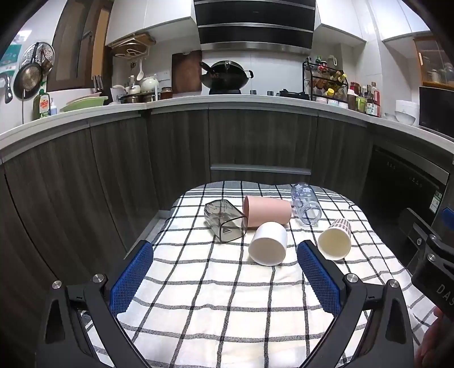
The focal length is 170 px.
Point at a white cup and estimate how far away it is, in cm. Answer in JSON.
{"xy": [268, 245], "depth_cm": 27.9}
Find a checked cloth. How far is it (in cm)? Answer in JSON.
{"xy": [227, 297], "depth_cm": 23.8}
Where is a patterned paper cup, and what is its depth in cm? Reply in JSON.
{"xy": [336, 239], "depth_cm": 28.2}
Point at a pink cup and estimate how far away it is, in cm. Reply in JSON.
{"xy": [267, 211], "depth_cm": 37.3}
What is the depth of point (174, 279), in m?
0.267
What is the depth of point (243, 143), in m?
0.906
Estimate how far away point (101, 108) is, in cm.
50.8
